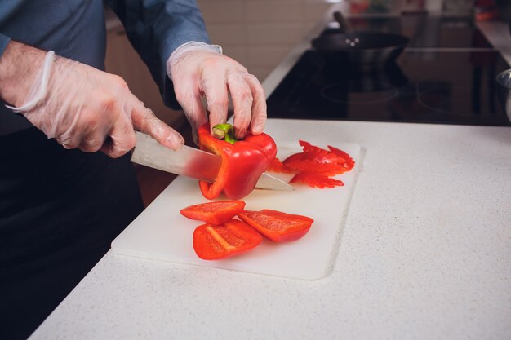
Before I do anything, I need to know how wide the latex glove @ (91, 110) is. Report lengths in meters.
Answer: 0.096 m
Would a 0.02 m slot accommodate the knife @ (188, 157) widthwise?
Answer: nope
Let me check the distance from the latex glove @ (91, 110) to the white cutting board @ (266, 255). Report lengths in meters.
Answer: 0.270 m
